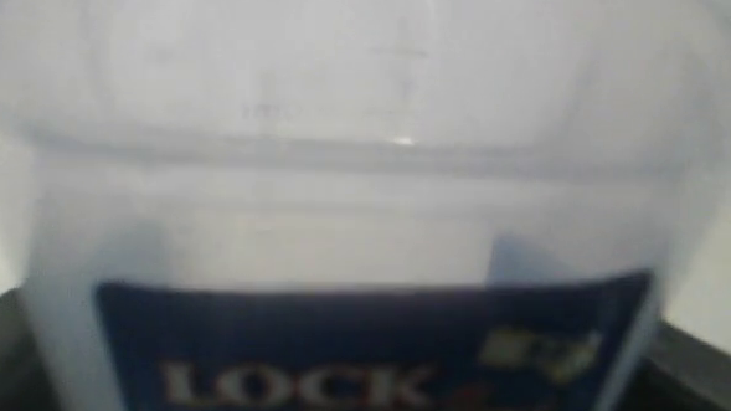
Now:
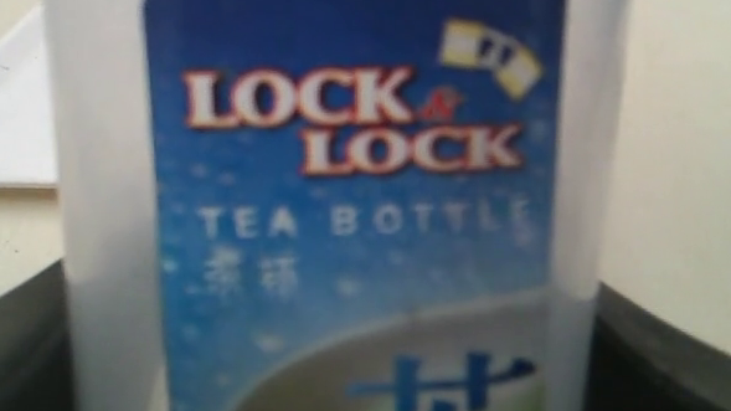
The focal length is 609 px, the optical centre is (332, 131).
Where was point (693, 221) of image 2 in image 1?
out of view
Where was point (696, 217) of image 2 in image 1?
out of view
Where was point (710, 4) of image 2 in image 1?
out of view
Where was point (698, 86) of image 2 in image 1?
out of view
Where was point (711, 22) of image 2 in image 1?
out of view
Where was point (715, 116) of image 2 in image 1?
out of view
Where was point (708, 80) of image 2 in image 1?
out of view
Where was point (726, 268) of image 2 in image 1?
out of view
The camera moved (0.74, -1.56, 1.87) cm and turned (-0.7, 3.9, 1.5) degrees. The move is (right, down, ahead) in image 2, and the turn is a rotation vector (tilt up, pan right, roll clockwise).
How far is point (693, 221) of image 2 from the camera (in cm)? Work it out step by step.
In image 1: out of view, so can't triangulate
Depth ~ 18.9 cm
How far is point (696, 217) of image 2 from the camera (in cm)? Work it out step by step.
In image 1: out of view, so can't triangulate
Depth ~ 19.0 cm
